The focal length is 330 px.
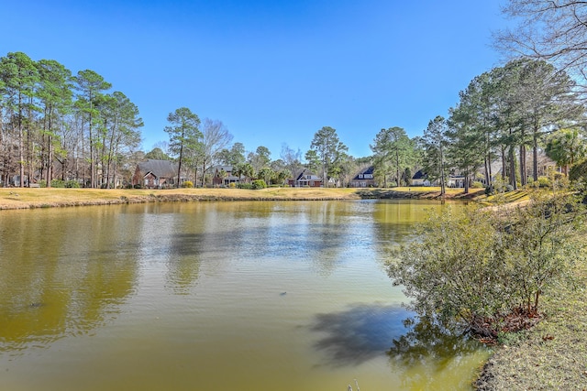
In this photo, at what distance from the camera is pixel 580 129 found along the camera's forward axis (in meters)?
16.7

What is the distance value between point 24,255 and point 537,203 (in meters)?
14.2

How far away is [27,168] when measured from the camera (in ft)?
132

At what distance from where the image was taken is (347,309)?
22.5 ft

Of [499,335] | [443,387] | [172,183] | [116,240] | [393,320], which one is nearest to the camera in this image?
[443,387]

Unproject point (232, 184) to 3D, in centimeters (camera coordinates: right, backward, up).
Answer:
(-1205, -6519, 218)

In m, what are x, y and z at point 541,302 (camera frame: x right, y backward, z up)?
(4.15, -5.51, -1.79)

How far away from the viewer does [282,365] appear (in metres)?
4.62

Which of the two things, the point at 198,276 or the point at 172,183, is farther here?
the point at 172,183

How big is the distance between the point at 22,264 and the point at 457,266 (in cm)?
1170

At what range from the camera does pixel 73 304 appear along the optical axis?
6.88 m

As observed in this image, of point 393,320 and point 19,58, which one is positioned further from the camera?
point 19,58

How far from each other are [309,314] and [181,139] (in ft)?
167

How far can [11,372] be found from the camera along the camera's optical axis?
14.4 feet

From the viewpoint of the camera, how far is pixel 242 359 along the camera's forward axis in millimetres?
4781

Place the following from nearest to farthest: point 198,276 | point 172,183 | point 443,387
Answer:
1. point 443,387
2. point 198,276
3. point 172,183

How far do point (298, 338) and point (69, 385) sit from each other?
3.18m

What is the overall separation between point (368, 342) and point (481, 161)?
1986 inches

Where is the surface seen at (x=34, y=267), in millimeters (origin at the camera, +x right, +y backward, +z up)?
(-7462, -9500, -2087)

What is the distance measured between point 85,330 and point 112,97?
4544cm

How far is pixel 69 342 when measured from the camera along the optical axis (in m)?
5.26

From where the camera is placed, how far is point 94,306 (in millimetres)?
6793

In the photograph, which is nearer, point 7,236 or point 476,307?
point 476,307
